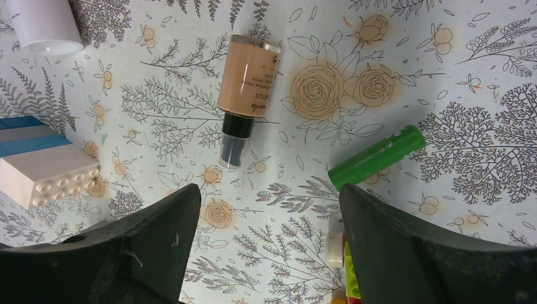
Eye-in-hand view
Operator: What size is the green cylinder along its longest edge?
Robot: 2.7 inches
Operator: Width of the green cylinder please.
Robot: 0.7 inches
Operator: What width must the gripper clear to close on the peach bottle?
Robot: 1.4 inches
Operator: In the real world, how long is the peach bottle?
Robot: 3.9 inches
Operator: For the log: distance between the white tube at [42, 17] and the peach bottle at [252, 55]?
Robot: 7.2 inches
Operator: Which object, the green cylinder or the white tube at [42, 17], has more distance to the camera?
Robot: the white tube
